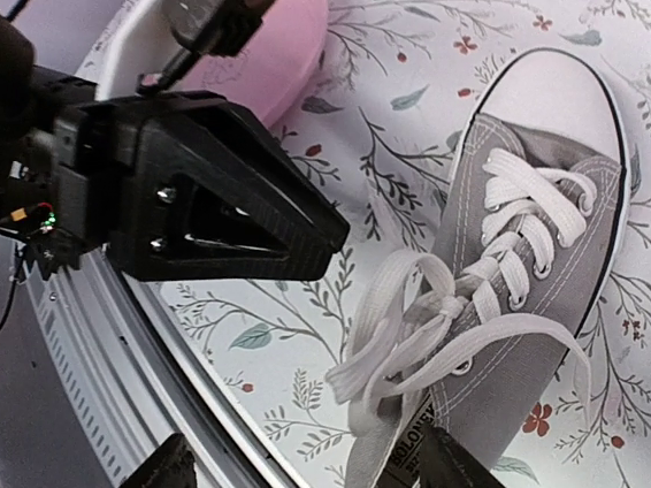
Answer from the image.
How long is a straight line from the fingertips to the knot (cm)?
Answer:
6.8 centimetres.
